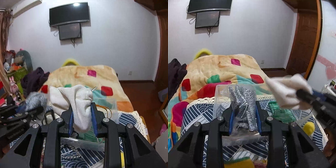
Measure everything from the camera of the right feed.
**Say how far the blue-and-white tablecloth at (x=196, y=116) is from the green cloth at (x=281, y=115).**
I get 257 millimeters.

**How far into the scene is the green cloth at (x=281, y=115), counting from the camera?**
Roughly 216 millimeters.

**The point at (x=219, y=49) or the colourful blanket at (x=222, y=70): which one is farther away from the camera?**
The more distant is the point at (x=219, y=49).

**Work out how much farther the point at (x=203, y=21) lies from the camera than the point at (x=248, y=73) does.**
Something like 166 millimeters.

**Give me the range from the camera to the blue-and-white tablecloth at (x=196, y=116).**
179 millimeters, roughly.

